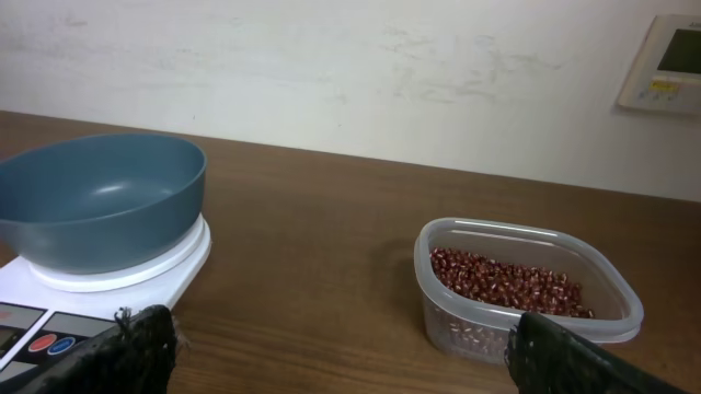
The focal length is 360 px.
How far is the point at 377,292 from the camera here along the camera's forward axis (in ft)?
1.14

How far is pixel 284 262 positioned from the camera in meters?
0.37

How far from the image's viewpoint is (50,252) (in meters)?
0.24

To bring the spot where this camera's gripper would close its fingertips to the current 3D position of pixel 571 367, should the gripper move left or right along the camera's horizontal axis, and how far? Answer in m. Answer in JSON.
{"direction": "right", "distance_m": 0.046}

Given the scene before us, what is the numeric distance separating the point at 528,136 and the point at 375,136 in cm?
24.8

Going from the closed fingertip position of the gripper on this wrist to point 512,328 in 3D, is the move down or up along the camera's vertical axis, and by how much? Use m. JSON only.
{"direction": "down", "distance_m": 0.054}

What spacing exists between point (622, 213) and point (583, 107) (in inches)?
6.74

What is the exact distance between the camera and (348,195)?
50.8 centimetres

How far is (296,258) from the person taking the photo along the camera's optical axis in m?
0.38

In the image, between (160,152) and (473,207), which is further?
(473,207)

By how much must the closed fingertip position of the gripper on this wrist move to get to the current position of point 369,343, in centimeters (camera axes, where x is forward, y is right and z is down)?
(20.1, 1.9, 8.8)

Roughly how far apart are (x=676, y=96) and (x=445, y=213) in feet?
1.26

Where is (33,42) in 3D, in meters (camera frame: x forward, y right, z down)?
(0.611, -0.544, -0.267)

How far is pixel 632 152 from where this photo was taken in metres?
0.56

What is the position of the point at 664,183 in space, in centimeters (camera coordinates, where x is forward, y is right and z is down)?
(57.9, 52.1, -2.1)

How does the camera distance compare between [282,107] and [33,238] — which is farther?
[282,107]

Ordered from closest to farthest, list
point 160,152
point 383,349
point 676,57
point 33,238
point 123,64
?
point 33,238
point 383,349
point 160,152
point 676,57
point 123,64

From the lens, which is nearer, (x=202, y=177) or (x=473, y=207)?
(x=202, y=177)

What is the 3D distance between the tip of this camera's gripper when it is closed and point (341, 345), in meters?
0.21

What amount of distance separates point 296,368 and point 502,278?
0.611 feet

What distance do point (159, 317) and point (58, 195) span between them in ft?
1.11

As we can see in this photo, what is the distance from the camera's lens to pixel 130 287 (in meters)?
0.29

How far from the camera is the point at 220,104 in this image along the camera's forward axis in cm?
61.9

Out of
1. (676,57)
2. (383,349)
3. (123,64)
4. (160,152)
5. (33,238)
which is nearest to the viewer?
(33,238)

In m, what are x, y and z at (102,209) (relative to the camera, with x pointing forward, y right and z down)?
(0.357, -0.248, 0.014)

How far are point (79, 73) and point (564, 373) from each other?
0.80 meters

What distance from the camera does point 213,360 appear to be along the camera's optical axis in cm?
26.9
